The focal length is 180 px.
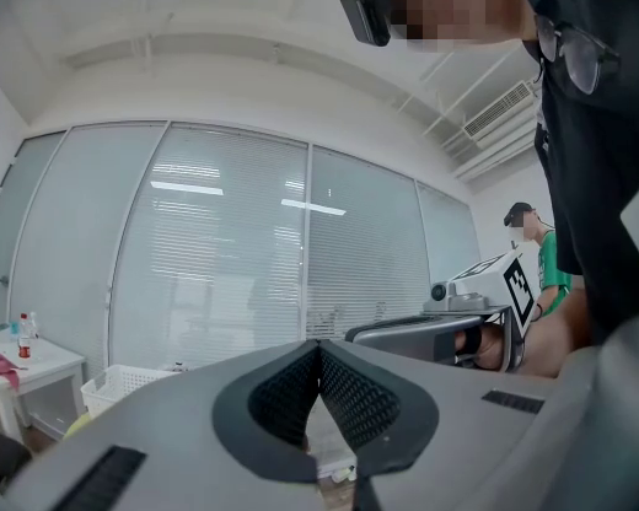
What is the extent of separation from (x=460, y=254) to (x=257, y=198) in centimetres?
201.5

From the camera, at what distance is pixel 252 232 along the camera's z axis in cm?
103.2

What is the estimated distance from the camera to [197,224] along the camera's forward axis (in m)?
0.930

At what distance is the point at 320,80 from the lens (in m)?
1.575

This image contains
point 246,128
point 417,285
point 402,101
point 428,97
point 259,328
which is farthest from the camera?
point 402,101

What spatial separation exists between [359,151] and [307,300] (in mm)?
1326

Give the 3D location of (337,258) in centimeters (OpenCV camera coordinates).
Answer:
(11.3, 2.0, 117.3)

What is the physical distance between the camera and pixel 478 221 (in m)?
2.030

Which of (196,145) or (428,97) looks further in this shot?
(428,97)

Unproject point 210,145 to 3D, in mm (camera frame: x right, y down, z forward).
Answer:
(-749, -756, 1048)

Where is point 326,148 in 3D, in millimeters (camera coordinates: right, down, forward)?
(55, -855, 1341)

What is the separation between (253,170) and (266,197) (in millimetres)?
221

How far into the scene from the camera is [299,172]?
123.0 cm

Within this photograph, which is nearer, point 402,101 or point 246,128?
point 246,128

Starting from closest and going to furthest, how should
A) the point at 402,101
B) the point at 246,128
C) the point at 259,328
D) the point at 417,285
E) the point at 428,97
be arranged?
1. the point at 259,328
2. the point at 246,128
3. the point at 417,285
4. the point at 428,97
5. the point at 402,101

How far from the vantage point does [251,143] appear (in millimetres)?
1155

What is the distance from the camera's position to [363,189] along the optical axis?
1385 millimetres

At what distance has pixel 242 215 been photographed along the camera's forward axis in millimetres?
1032

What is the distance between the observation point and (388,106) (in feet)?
6.268

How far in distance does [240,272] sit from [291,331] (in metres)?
0.432

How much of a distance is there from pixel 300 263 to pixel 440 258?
1322 mm

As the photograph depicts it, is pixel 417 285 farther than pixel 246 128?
Yes

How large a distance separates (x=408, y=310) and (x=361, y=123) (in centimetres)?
179.4
